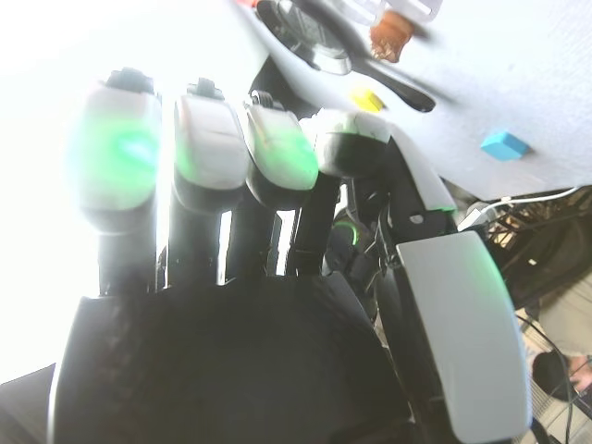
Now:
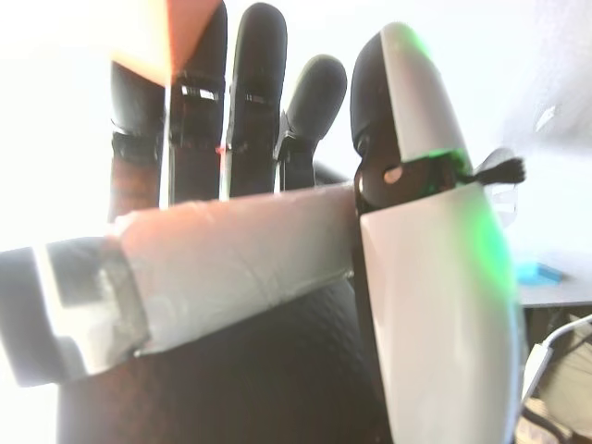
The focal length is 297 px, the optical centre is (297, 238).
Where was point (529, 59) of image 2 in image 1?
out of view
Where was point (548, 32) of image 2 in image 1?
out of view
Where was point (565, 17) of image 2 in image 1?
out of view
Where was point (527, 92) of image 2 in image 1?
out of view
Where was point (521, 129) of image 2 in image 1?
out of view
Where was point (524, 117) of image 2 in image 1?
out of view
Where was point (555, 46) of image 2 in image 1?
out of view
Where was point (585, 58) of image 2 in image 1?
out of view
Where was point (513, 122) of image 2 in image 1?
out of view
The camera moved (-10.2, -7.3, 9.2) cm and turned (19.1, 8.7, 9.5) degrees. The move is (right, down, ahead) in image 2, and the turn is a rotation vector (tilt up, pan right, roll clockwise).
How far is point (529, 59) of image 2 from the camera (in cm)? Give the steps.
Same point in image 1: out of view, so can't triangulate
Estimated depth ≈ 13.3 cm
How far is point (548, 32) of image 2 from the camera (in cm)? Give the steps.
Same point in image 1: out of view, so can't triangulate
Estimated depth ≈ 12.0 cm
